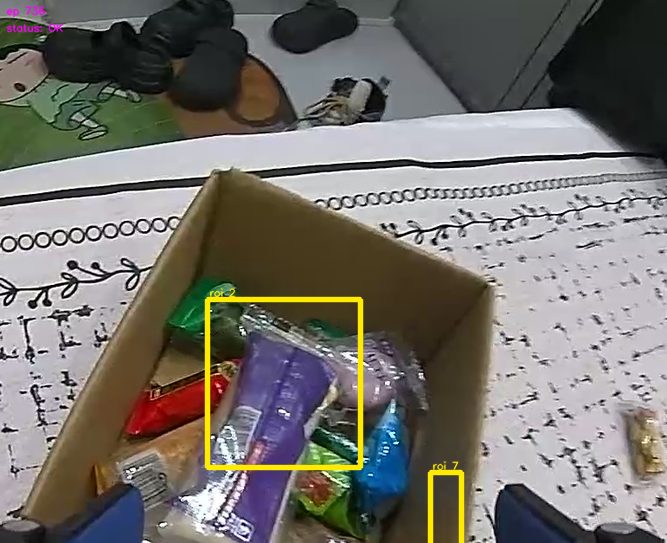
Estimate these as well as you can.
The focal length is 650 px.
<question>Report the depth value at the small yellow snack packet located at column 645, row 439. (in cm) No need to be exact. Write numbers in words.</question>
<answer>thirty-eight centimetres</answer>
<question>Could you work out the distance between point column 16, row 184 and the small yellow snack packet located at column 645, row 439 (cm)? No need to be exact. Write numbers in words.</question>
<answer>forty-three centimetres</answer>
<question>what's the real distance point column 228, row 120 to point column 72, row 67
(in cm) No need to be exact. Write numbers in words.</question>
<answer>thirty centimetres</answer>
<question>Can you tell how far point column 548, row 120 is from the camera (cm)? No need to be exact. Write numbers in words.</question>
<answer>sixty-one centimetres</answer>
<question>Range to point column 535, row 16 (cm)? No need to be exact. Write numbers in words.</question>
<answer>one hundred twenty-six centimetres</answer>
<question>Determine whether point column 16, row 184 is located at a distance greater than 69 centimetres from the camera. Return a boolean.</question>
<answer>false</answer>
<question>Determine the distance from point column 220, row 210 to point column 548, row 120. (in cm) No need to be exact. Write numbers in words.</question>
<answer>forty-two centimetres</answer>
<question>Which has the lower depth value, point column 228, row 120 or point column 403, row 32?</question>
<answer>point column 228, row 120</answer>
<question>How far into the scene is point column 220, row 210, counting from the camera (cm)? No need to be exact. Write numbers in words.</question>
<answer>thirty-one centimetres</answer>
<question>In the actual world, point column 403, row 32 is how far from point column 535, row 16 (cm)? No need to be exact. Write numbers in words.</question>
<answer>forty-two centimetres</answer>
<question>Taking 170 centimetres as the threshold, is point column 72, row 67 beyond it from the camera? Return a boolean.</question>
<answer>false</answer>
